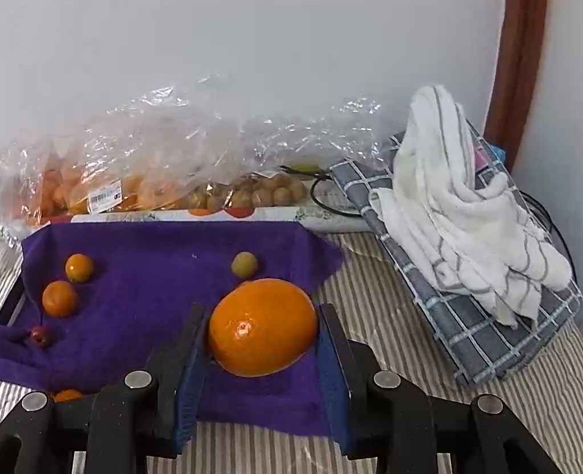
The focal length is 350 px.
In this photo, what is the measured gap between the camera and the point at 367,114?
1.351 feet

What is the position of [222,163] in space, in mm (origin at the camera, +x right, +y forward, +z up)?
(-87, 431, 93)

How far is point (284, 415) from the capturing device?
0.792 ft

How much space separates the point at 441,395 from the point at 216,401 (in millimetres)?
193

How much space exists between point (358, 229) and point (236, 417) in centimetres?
25.8

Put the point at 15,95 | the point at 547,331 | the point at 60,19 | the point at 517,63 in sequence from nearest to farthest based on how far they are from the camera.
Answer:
the point at 547,331, the point at 60,19, the point at 15,95, the point at 517,63

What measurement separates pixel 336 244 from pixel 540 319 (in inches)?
9.74

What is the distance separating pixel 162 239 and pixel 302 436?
26.1cm

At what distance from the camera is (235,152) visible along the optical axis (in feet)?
1.394

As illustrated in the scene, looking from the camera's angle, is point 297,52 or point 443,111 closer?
point 443,111

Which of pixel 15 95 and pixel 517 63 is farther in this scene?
pixel 517 63

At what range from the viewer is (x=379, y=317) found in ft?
1.103

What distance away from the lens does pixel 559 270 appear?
297mm

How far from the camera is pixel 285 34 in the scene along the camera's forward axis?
416 millimetres

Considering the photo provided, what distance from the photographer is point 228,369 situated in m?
0.104

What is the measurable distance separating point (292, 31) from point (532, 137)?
423 millimetres

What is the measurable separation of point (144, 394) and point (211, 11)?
458 mm

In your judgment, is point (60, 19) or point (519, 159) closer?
point (60, 19)

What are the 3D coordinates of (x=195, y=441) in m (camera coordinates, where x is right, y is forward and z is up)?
(-0.074, 0.241, -0.166)

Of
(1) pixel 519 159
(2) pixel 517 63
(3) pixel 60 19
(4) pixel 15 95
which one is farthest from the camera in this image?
(1) pixel 519 159

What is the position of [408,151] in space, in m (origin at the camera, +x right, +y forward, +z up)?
(0.152, 0.425, 0.109)

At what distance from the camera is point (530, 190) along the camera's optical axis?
1.623ft

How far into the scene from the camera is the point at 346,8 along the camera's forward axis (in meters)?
0.399
